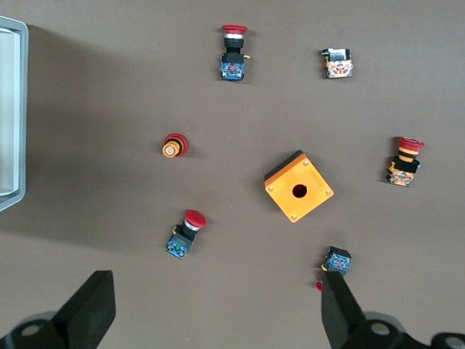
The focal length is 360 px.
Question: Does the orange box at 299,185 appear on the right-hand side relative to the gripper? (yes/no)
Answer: Yes.

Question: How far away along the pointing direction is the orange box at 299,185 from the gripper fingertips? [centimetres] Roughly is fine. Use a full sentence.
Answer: Along the gripper's pointing direction, the orange box at 299,185 lies ahead of the fingertips by 37 centimeters.

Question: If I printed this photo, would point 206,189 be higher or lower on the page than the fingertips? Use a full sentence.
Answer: In the photo, point 206,189 appears higher than the fingertips.

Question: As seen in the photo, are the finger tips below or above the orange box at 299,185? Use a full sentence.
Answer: In the photo, the finger tips are below the orange box at 299,185.

